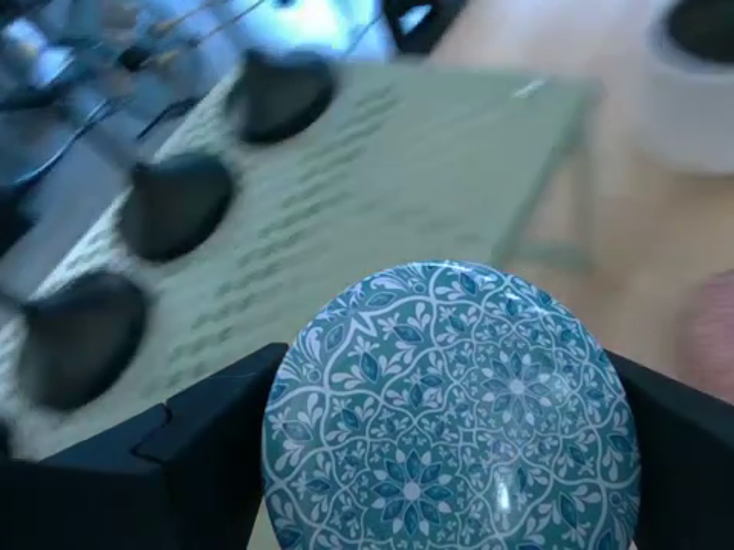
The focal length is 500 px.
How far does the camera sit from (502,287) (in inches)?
3.46

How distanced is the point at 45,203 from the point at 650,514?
2.85m

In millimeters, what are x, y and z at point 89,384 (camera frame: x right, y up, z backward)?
(-111, -44, -201)

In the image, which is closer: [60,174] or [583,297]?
[583,297]

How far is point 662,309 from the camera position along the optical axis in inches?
10.67

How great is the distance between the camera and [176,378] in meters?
0.20

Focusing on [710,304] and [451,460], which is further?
[710,304]

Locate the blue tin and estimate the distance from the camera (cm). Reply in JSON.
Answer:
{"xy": [451, 401], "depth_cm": 7.7}

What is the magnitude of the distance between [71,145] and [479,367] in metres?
3.09

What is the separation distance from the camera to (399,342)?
0.08 metres

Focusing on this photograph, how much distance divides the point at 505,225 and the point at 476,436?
0.11 meters

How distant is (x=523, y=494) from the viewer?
73 millimetres

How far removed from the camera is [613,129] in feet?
1.14

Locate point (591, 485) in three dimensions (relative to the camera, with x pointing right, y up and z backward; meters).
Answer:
(0.034, -0.032, -0.073)

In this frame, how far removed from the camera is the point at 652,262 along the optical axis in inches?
11.33

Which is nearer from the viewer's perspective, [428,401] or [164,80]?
[428,401]

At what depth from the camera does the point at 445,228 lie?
0.18m
